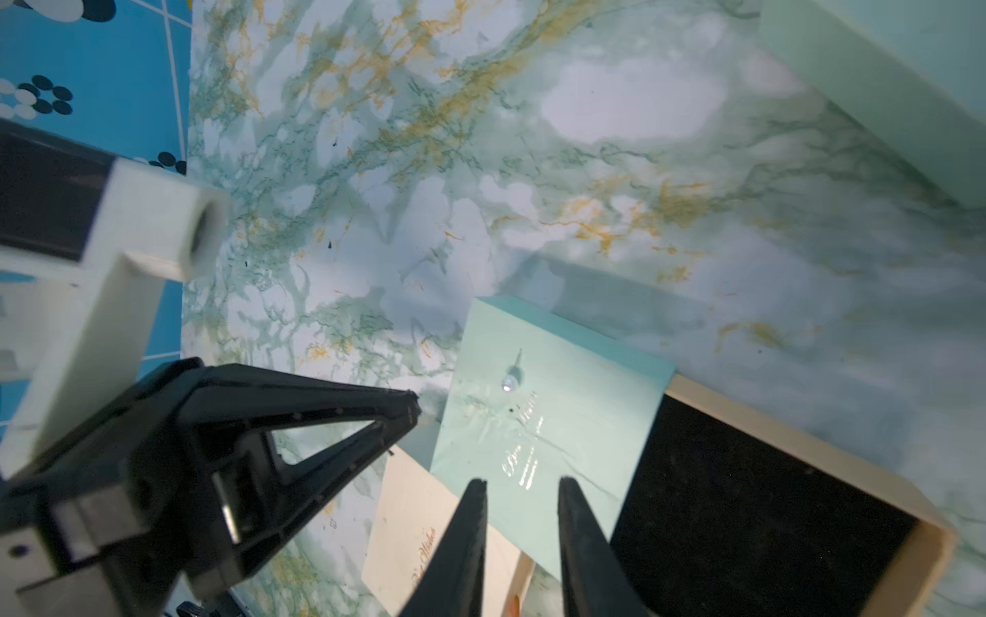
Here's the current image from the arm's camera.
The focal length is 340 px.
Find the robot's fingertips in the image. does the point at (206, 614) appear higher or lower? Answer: Lower.
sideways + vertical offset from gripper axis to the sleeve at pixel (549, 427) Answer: Right 15 mm, down 23 mm.
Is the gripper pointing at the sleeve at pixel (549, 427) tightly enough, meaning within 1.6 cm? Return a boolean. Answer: false
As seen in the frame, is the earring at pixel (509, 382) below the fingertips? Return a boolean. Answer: False.
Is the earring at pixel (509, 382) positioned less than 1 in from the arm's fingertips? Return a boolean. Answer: false
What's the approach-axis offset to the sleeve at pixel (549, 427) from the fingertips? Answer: About 48 mm.
